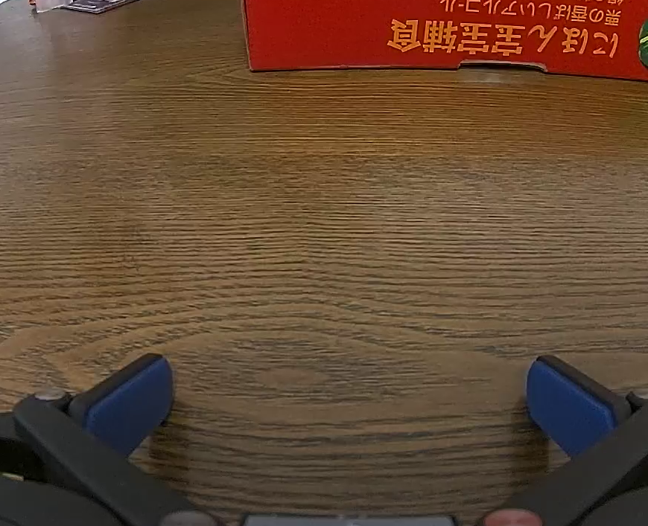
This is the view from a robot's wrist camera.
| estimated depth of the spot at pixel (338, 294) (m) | 0.19 |
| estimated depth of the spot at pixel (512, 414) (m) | 0.15 |
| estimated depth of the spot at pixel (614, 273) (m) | 0.19 |
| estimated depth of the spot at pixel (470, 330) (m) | 0.17 |
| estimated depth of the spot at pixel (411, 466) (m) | 0.14 |
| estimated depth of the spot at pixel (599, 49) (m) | 0.31 |
